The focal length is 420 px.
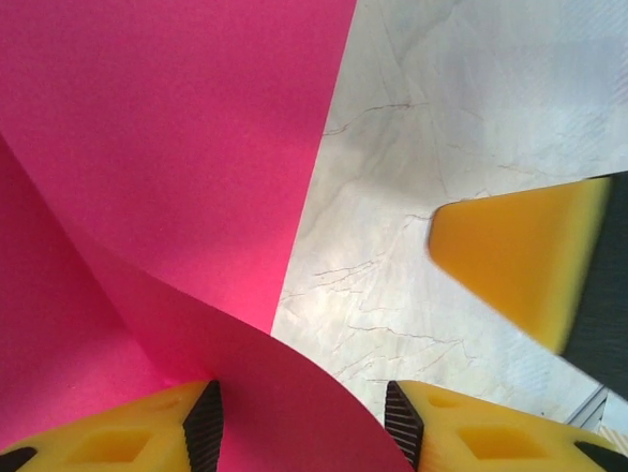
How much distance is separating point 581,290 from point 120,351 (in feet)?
0.344

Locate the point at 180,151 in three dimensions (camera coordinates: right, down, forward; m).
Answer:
(-0.034, -0.021, 0.106)

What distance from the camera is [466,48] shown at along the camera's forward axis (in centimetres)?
18.6

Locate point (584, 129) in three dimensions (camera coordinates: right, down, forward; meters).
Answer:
(0.196, -0.077, 0.310)

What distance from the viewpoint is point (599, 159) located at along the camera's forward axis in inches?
13.75

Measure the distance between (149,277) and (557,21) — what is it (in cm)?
26.1

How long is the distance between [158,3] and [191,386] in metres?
0.086

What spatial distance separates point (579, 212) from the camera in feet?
0.266

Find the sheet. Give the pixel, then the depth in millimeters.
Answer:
(155, 146), 102 millimeters

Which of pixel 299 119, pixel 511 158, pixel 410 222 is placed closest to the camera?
pixel 299 119

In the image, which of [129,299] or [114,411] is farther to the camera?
[129,299]

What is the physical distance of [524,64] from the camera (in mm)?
225

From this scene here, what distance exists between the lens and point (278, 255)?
0.444 feet

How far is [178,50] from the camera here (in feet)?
0.332

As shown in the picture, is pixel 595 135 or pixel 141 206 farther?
pixel 595 135

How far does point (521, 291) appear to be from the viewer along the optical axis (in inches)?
3.47

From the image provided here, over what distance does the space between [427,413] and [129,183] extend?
0.081 metres

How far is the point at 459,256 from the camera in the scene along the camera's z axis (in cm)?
10.2
